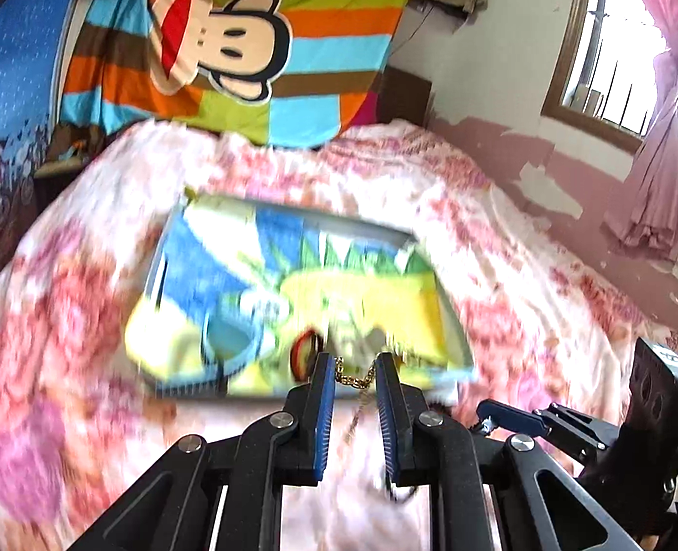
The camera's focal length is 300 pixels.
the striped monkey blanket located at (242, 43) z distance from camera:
39.6 in.
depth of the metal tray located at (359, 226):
17.5 in.
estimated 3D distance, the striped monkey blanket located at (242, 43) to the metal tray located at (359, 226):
48.0 in.
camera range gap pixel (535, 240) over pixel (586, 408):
20.7 in.
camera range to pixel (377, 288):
15.7 in.
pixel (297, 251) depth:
15.3 in.
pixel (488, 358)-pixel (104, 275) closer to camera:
Pixel (104, 275).
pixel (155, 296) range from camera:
9.7 in.
